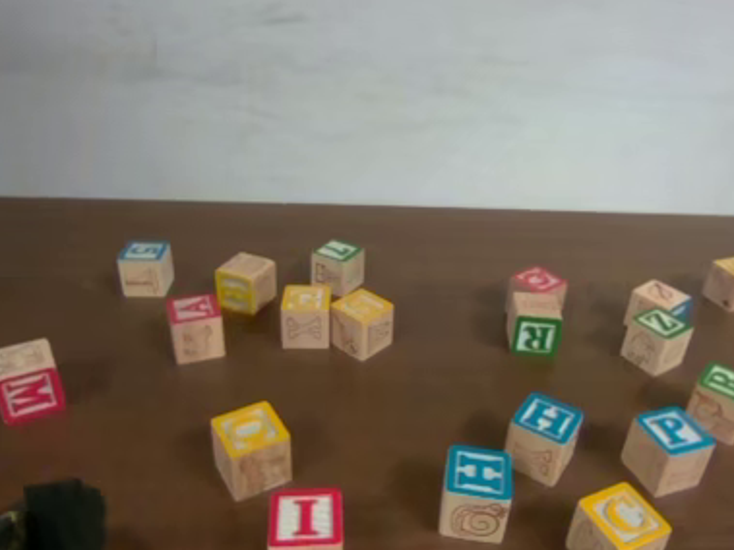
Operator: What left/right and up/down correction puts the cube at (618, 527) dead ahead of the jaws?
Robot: The move is 0.090 m to the right and 0.141 m down.
